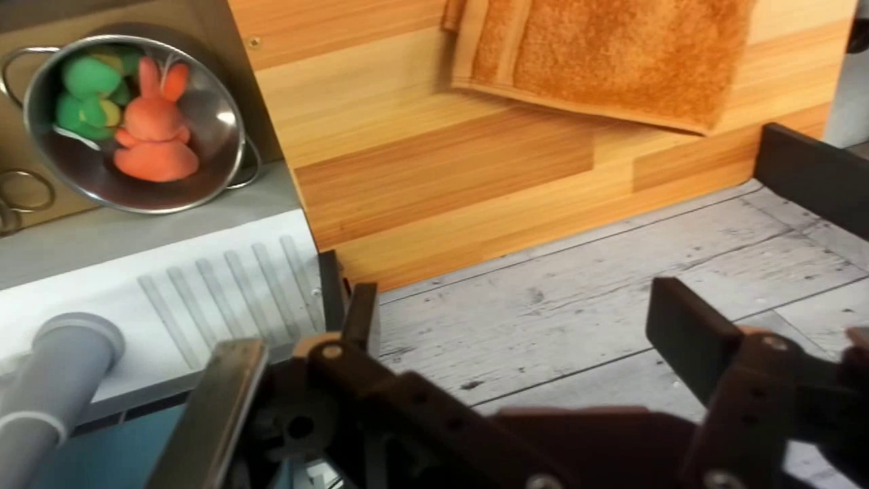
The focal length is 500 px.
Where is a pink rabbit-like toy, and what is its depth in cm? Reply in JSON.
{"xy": [155, 146], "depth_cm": 33.9}
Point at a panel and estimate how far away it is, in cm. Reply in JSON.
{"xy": [543, 340], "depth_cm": 29.8}
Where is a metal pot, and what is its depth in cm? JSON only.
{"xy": [214, 153], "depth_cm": 34.9}
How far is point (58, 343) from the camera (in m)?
0.300
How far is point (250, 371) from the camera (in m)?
0.103
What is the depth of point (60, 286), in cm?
30.9
